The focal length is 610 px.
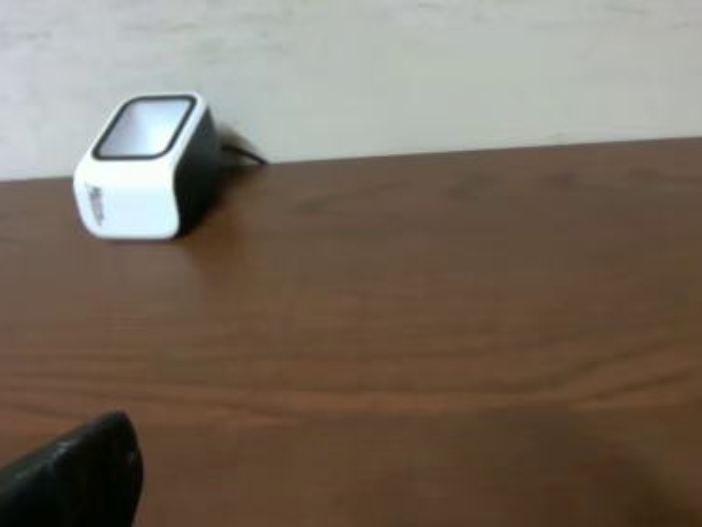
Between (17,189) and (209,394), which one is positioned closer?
(209,394)

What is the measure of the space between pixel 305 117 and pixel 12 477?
547 mm

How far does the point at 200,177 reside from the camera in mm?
547

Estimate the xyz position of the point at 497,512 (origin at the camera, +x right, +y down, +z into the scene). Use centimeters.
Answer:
(6.4, 10.8, 26.1)

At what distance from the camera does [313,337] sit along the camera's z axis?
384 millimetres

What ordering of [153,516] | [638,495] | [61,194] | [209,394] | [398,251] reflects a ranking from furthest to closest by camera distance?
1. [61,194]
2. [398,251]
3. [209,394]
4. [153,516]
5. [638,495]

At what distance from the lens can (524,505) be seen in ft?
0.857

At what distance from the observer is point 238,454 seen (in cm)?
31.7

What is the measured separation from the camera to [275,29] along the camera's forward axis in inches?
22.06

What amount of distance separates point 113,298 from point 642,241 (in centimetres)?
37.8

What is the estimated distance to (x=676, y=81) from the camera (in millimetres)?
525

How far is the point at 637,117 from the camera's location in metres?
0.549

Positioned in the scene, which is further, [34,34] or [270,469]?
[34,34]

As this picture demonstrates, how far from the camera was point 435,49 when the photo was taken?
0.547 metres

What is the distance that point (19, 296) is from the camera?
18.92 inches

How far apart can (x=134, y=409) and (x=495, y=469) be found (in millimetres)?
201

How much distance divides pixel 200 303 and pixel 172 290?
0.106 feet

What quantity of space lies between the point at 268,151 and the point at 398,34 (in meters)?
0.175

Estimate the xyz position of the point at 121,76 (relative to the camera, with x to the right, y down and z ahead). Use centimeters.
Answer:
(-21.3, -17.7, 60.7)

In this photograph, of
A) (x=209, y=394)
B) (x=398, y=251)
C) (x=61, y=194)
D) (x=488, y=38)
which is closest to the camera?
(x=209, y=394)

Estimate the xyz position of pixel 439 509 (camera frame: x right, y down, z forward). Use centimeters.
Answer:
(4.0, 10.8, 26.9)

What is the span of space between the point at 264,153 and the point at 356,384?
34.7 cm

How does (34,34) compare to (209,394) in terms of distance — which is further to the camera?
(34,34)
